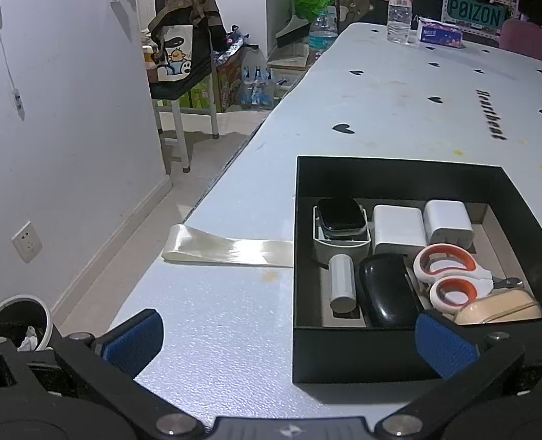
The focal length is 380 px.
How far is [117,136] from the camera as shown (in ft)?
4.054

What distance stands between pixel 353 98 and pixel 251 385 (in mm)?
487

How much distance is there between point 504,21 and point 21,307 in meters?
2.278

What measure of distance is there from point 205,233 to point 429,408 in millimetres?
290

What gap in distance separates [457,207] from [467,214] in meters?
0.011

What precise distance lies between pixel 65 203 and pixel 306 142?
90.2 centimetres

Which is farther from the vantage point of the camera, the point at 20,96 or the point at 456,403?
the point at 20,96

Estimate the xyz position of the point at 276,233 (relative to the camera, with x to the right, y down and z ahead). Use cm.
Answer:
(0.5, 1.2, 34.9)

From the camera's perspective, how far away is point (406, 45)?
0.869m

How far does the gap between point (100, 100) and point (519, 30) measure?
182.2 centimetres

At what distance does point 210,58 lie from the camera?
1589mm

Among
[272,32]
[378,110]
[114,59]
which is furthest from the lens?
[272,32]

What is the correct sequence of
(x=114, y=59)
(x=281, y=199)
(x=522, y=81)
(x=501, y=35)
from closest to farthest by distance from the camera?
(x=281, y=199) → (x=522, y=81) → (x=114, y=59) → (x=501, y=35)

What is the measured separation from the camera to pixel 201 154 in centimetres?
183.7

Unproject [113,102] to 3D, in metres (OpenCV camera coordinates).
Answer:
(-0.532, -0.396, 1.171)

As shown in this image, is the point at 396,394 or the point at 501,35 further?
the point at 501,35

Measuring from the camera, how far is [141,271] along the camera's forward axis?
1.290m

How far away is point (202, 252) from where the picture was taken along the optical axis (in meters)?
0.323

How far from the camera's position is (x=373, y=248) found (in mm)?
302

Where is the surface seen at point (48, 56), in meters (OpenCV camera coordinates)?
(-0.621, -0.452, 0.862)

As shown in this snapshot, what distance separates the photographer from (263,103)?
2.266 metres

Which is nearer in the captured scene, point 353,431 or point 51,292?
point 353,431

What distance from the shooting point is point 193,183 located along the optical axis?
1665 mm
